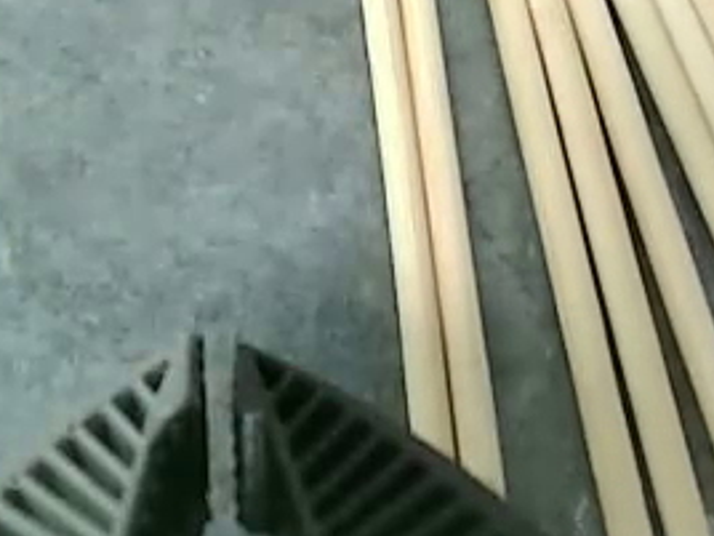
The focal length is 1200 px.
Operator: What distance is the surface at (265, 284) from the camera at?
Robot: 17.4 cm
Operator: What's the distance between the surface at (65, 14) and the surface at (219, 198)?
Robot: 3.9 cm
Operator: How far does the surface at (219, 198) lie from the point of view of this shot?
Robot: 17.6 cm
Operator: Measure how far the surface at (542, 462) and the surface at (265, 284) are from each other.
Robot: 4.6 cm
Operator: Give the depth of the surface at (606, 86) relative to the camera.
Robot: 18.1 cm
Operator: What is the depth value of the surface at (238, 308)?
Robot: 17.2 cm
